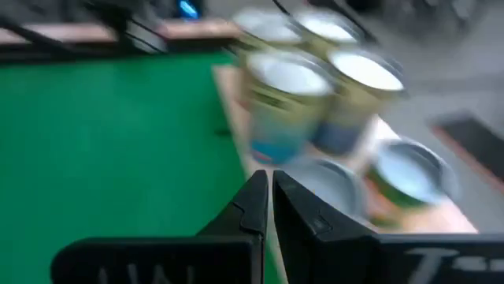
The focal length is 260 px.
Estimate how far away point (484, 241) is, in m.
0.036
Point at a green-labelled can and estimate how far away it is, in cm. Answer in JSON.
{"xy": [329, 31], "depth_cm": 29.4}
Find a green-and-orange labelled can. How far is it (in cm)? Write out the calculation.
Location: (410, 177)
Edges: (370, 197), (440, 158)
Size in the image = √((440 − 370)² + (197 − 158)²) = 80 px
Real size ≈ 6.9 cm
Depth = focal length × real size ÷ size in the image = 260 × 6.9 ÷ 80 = 22.4 cm
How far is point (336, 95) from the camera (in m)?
0.233
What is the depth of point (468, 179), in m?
1.526
